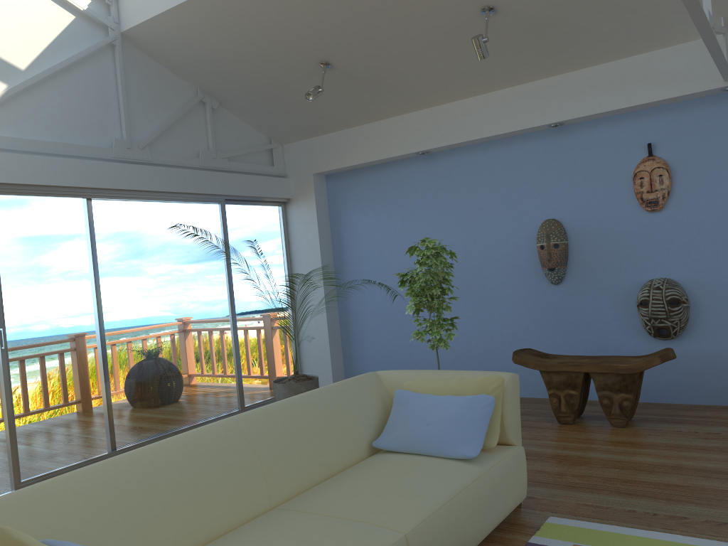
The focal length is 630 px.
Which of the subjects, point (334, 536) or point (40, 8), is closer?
point (334, 536)

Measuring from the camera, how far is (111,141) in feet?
16.0

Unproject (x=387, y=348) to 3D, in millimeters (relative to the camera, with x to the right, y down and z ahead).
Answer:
(231, 734, 6108)

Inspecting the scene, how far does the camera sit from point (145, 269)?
16.5ft

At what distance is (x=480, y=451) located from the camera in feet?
8.89

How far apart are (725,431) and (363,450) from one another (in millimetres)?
2425

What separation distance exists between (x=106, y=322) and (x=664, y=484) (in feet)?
12.5

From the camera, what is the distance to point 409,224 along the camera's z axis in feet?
19.3

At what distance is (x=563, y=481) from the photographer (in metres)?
3.33

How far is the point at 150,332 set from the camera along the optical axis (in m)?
5.01

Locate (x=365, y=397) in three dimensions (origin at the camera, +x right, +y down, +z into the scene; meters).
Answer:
(0.01, 0.63, 3.17)

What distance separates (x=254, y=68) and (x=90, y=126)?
4.53ft

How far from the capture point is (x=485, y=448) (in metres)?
2.88

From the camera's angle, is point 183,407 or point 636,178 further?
point 183,407

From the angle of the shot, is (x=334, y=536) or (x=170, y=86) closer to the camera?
(x=334, y=536)

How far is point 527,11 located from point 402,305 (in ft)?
9.23

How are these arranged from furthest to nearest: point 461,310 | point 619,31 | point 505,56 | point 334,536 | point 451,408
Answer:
point 461,310
point 505,56
point 619,31
point 451,408
point 334,536

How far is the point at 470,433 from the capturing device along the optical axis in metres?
2.77

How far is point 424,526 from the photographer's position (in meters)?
2.20

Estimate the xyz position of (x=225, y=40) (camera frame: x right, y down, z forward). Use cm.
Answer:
(-108, -181, 489)

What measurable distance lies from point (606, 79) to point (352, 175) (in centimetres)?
252

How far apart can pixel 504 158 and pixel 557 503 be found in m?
3.09

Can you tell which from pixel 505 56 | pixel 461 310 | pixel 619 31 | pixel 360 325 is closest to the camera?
pixel 619 31
